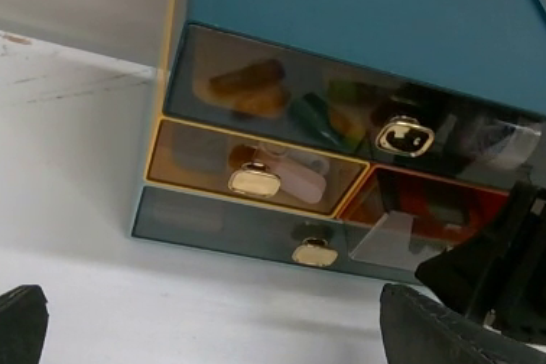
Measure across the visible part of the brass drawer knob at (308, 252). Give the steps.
Real size ≈ 3.8 cm
Edge pixels: (293, 252), (337, 252)
Apparent size = 337 - 293 = 44 px
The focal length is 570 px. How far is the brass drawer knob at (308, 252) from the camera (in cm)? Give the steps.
Distance from the camera = focal length · real size / apparent size = 570 · 3.8 / 44 = 49.2 cm
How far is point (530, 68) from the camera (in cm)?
42.0
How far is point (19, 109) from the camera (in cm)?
55.7
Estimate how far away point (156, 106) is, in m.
0.439
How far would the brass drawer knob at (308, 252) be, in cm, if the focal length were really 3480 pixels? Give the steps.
Distance from the camera = focal length · real size / apparent size = 3480 · 3.8 / 44 = 300.5 cm
